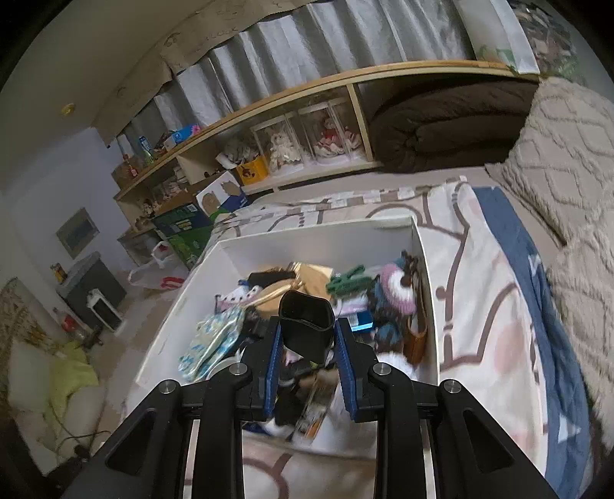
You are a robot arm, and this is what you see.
Does pixel (359, 242) sit beyond the 16cm mark from the camera? Answer yes or no. Yes
Give the 3D distance separating pixel (397, 246) and pixel (379, 83). In centimeters, please. Number only. 71.1
Tell me which of pixel (296, 285) and pixel (221, 170) sits nearer to the lens. pixel (296, 285)
How far does the camera sit from pixel (412, 357)? In centimeters, please. Number only. 19.3
Estimate the camera's range to pixel (379, 83). In centimeters, please. Number only. 63.4
How far from pixel (296, 285) is pixel (221, 170)? In centimeters, please. Number only. 87.6
Estimate depth: pixel (397, 246). In centimeters, please. Number only. 30.2
Next, the distance between pixel (359, 242) and pixel (412, 357). In centimeters, please. Number only. 17.1
